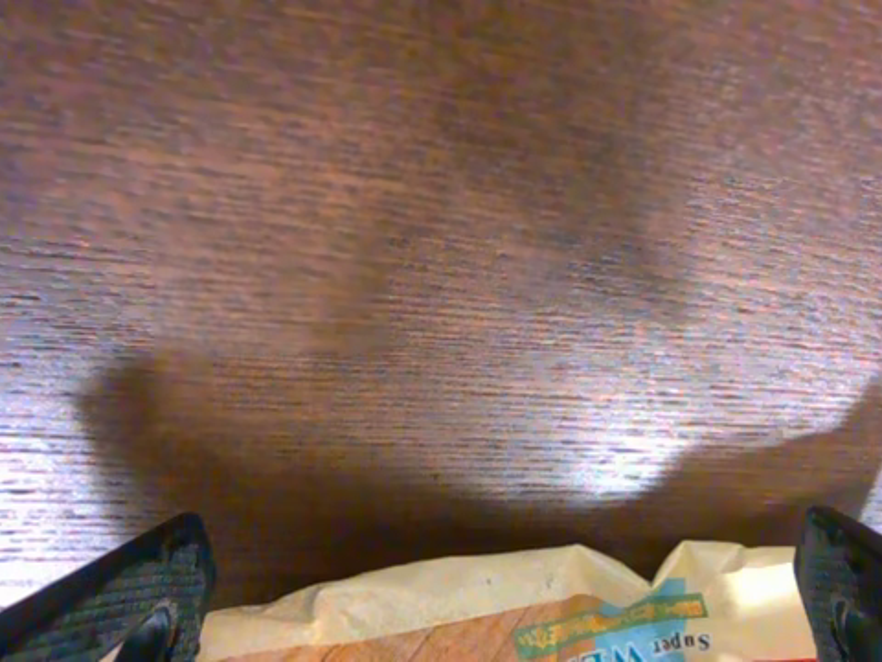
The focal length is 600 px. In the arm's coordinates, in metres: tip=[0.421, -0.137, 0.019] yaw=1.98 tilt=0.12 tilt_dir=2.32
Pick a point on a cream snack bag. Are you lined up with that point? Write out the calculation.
Cream snack bag: at (526, 616)
Going straight down, the gripper lands at: (490, 446)
Error right in the image ≈ 0.006 m
Error up in the image ≈ -0.029 m
Image right, in the arm's axes = (cos(yaw), sin(yaw)) = (cos(1.98), sin(1.98)) = (-0.398, 0.917)
Image up, in the arm's axes = (-sin(yaw), cos(yaw)) = (-0.917, -0.398)
Move = error right × image right + error up × image up = 0.006 × (-0.398, 0.917) + (-0.029) × (-0.917, -0.398) = (0.024, 0.017) m
New position = tip + move = (0.421, -0.137) + (0.024, 0.017) = (0.445, -0.120) m
Distance to move = √(0.024² + 0.017²) = 0.029 m
Lined up (within 0.02 m)? 0.029 ≥ 0.02, so no
